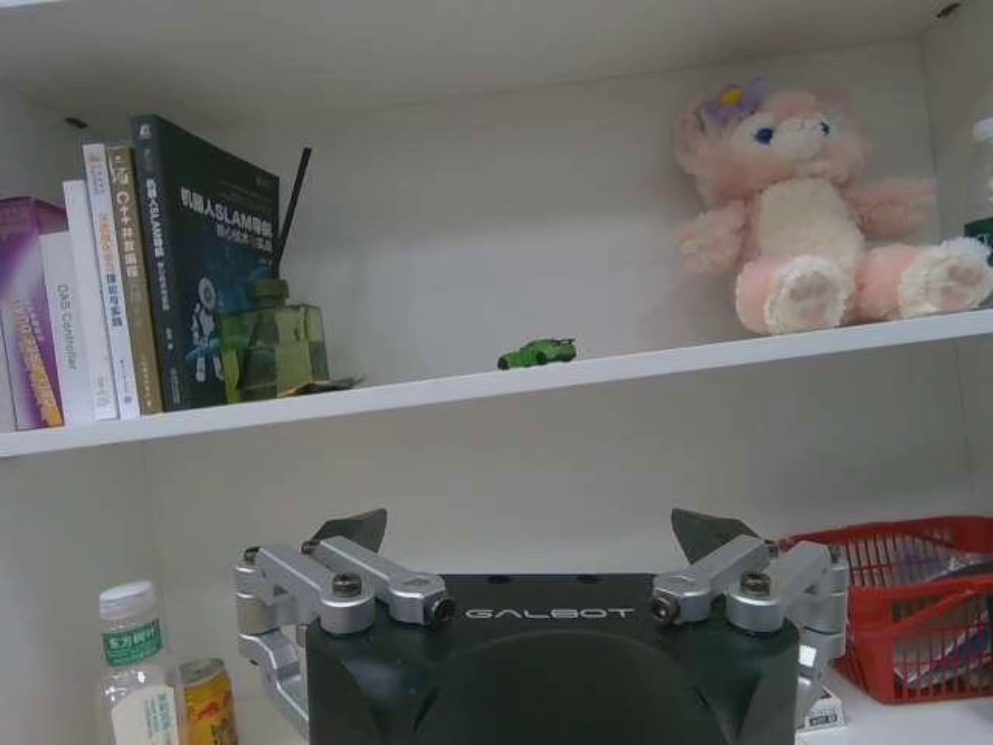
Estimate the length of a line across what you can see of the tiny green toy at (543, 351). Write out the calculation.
True size ≈ 7.8 cm
Opposite edges: (498, 357), (575, 347)
Size in the image = sqrt((575 - 498)^2 + (357 - 347)^2) = 78 px
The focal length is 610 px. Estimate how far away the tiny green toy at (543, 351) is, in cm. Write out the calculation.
Depth = focal length * true size / size in the image = 610 * 7.8 / 78 = 61.0 cm
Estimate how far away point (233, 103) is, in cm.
65.7
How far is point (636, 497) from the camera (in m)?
0.712
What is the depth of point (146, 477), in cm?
71.4
